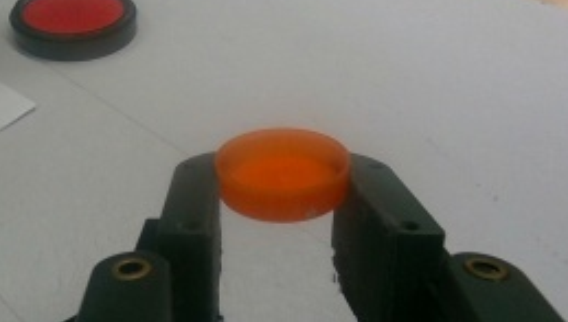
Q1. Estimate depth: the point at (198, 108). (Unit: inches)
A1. 9 inches

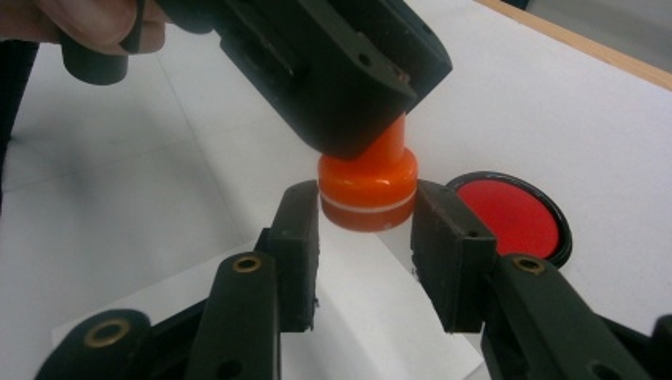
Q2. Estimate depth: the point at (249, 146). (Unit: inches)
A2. 9 inches

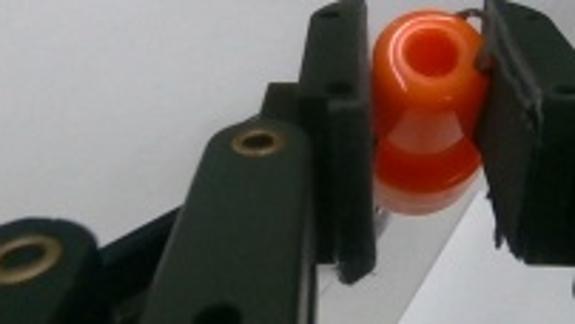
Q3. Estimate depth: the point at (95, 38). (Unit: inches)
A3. 12 inches

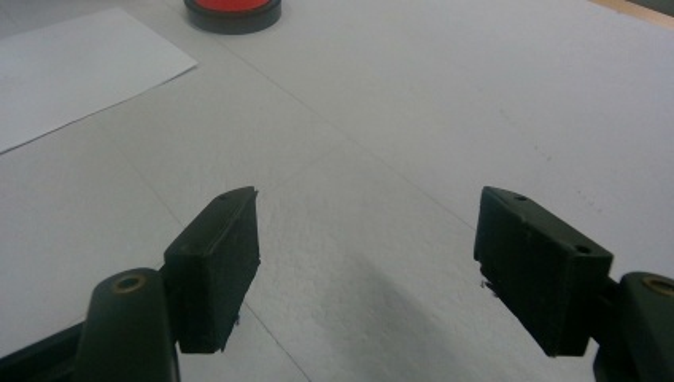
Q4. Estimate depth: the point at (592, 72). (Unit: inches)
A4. 9 inches

